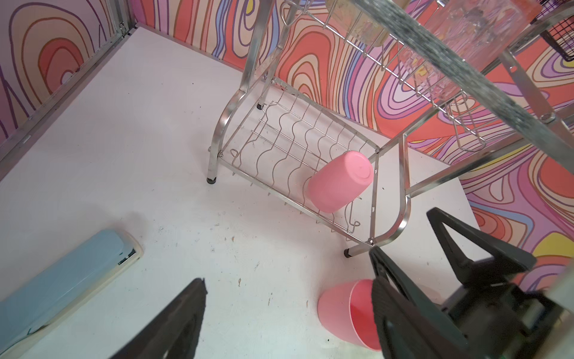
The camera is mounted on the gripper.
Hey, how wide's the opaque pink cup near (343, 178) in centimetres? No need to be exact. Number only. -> 7
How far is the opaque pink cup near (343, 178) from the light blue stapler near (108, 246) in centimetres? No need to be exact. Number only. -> 31
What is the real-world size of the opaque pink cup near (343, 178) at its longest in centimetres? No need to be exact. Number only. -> 12
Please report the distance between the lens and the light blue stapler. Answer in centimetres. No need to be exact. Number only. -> 22
